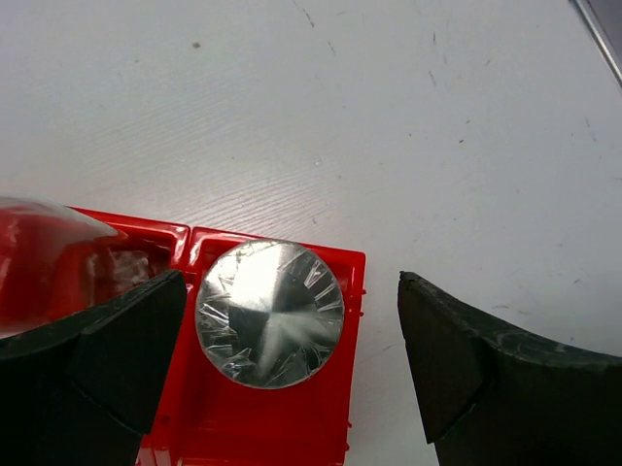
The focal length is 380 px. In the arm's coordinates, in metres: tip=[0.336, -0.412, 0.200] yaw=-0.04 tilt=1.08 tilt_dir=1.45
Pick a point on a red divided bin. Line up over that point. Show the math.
Red divided bin: pixel (215, 419)
Spot straight below the gripper: (283, 283)
Error right in the picture ≈ -0.039 m
Error up in the picture ≈ -0.100 m
Picture right, in the arm's axes = (cos(yaw), sin(yaw)) = (cos(-0.04), sin(-0.04)) = (0.999, -0.040)
Picture up, in the arm's axes = (-sin(yaw), cos(yaw)) = (0.040, 0.999)
Move = error right × picture right + error up × picture up = -0.039 × (0.999, -0.040) + (-0.100) × (0.040, 0.999) = (-0.043, -0.098) m
Target = tip + move = (0.336, -0.412) + (-0.043, -0.098) = (0.293, -0.510) m
Distance to move = √((-0.043)² + (-0.098)²) = 0.107 m
Lined up to begin with (within 0.02 m)? 0.107 ≥ 0.02, so no
